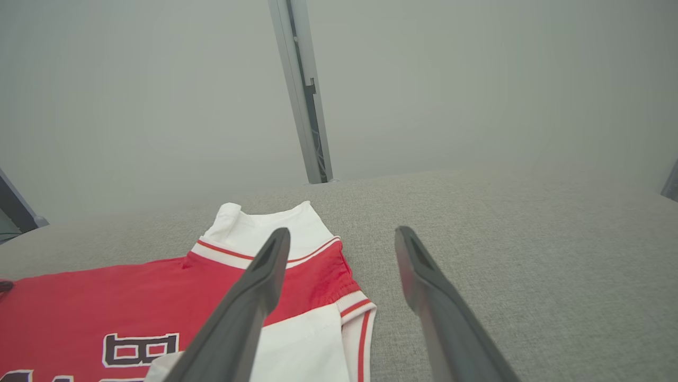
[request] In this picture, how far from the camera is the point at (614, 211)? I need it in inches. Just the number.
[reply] 10.6
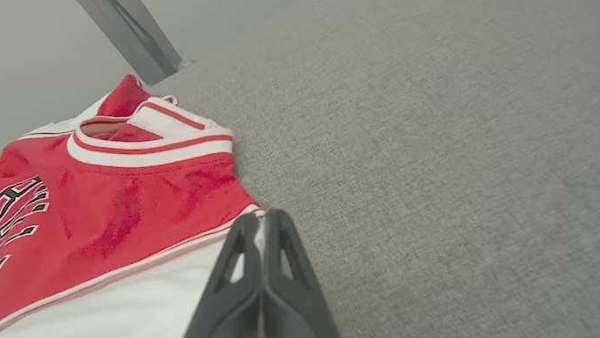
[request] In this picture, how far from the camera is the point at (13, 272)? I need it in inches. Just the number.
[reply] 8.9
